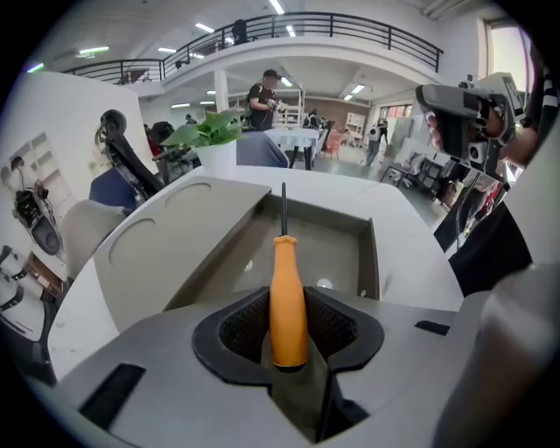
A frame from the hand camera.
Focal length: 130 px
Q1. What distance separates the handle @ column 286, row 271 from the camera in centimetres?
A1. Looks like 9.7 centimetres.

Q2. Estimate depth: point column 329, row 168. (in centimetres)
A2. Estimated at 278.0 centimetres.

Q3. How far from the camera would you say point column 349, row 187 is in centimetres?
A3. Around 32.2 centimetres.

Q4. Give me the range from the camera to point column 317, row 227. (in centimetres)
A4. Approximately 20.2 centimetres.

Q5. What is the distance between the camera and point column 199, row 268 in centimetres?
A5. Depth: 10.4 centimetres.

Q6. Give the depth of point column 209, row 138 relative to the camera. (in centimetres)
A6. It's about 23.6 centimetres away.

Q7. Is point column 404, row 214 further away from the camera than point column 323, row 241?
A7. Yep

